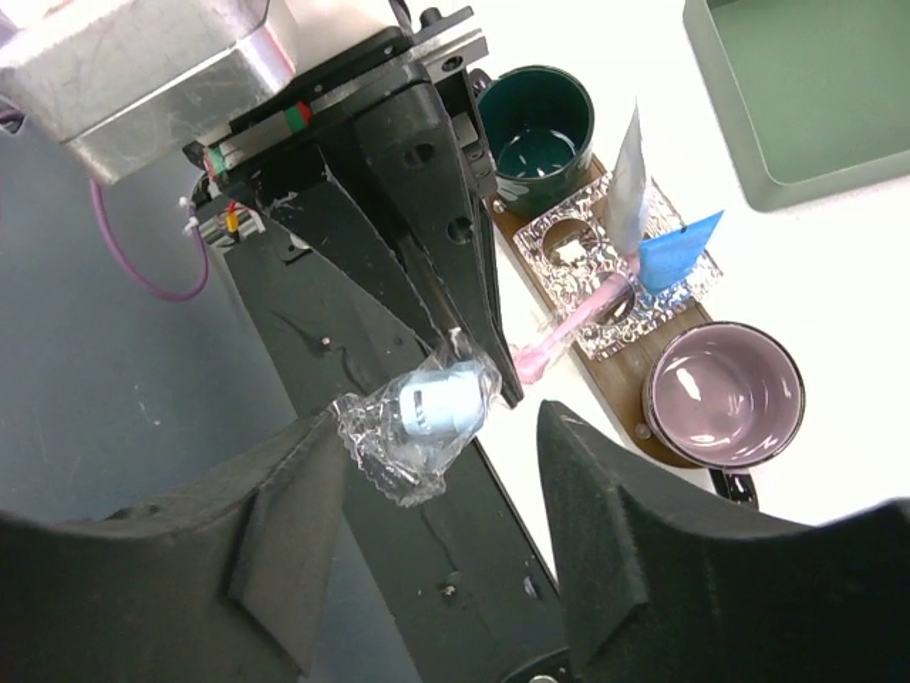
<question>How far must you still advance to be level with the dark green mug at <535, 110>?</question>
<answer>34.2 cm</answer>
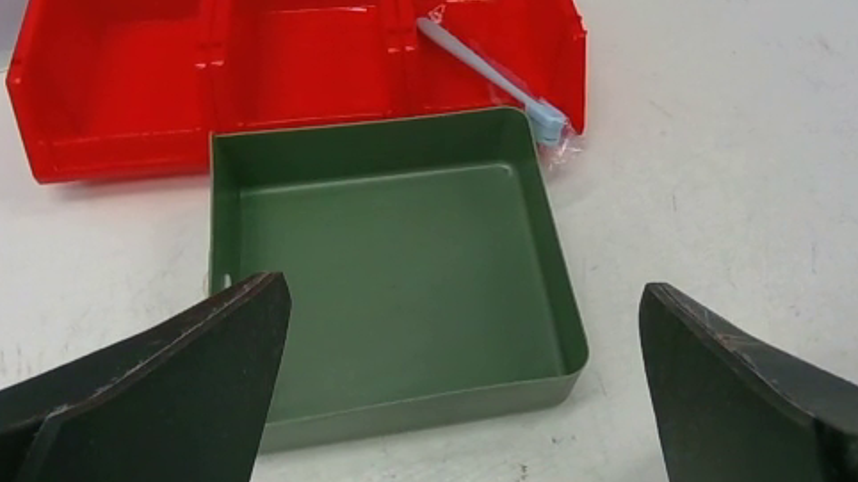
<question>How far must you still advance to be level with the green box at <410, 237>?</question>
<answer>20.0 cm</answer>
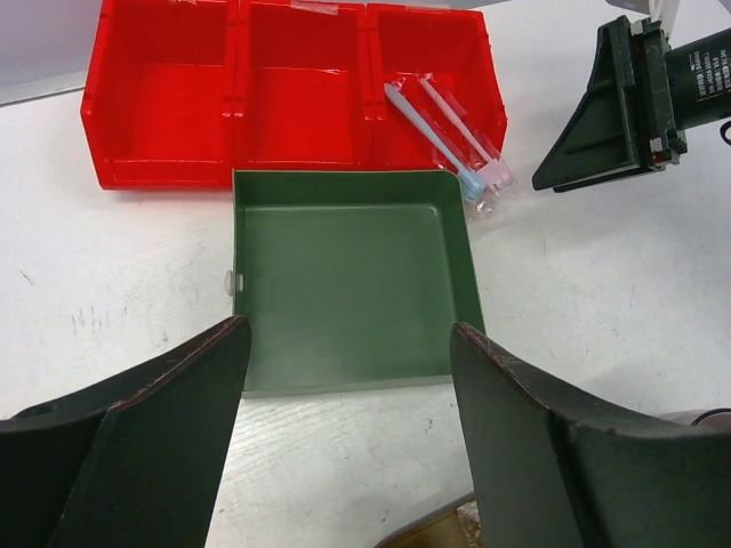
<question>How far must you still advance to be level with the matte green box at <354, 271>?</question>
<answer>19.1 cm</answer>
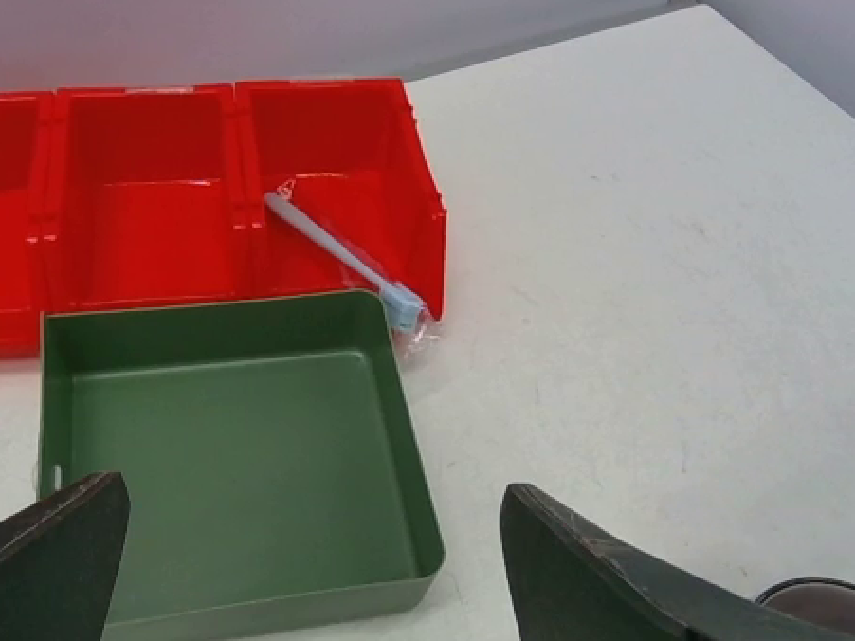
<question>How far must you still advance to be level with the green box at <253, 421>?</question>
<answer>20.6 cm</answer>
